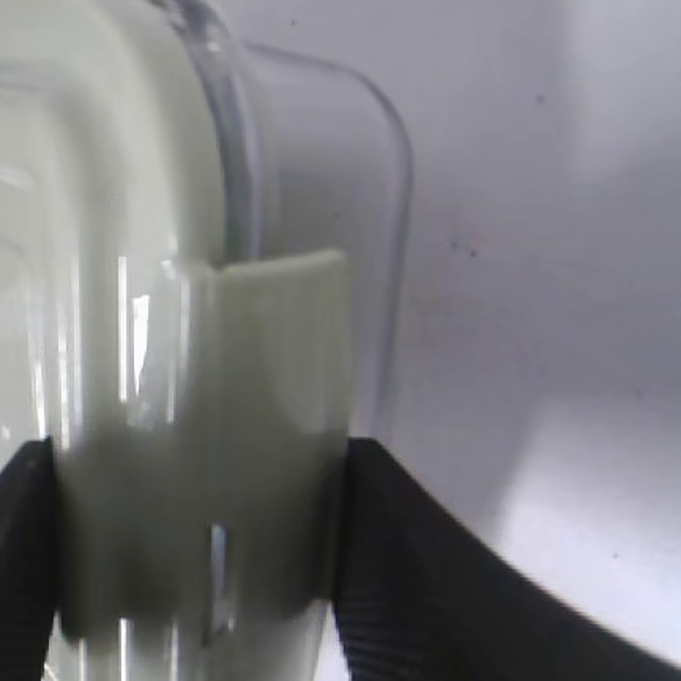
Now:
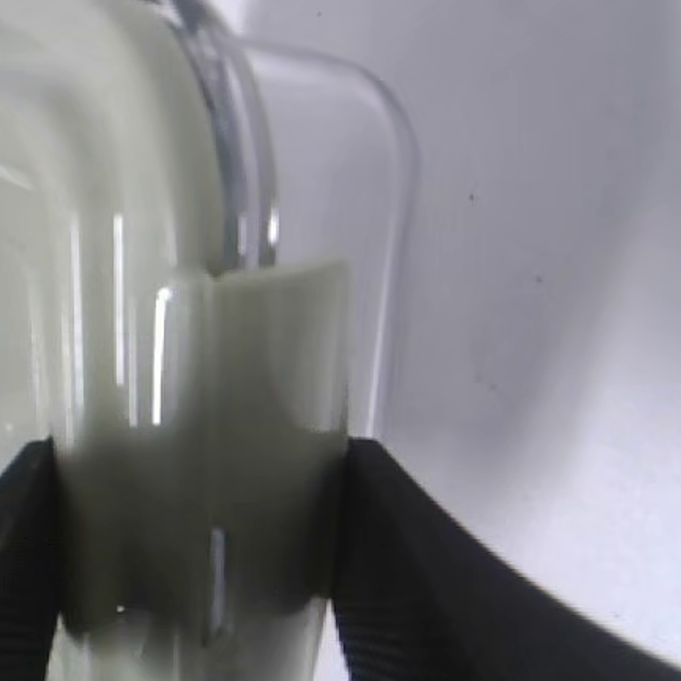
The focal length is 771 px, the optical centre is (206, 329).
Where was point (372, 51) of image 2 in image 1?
out of view
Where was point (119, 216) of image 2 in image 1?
moved
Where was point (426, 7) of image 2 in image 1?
out of view
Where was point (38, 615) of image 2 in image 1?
on the gripper
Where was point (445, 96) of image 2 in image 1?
out of view
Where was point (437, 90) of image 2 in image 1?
out of view
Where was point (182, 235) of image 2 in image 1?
moved
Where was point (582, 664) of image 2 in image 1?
on the gripper
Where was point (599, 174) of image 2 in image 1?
out of view
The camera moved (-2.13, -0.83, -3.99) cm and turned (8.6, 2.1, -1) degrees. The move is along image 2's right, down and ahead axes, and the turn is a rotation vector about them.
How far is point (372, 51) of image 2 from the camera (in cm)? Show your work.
In image 1: out of view, so can't triangulate
Depth by eye: about 18.5 cm
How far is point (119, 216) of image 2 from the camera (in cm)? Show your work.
In image 1: it moved, so can't triangulate
Depth by eye: about 9.8 cm
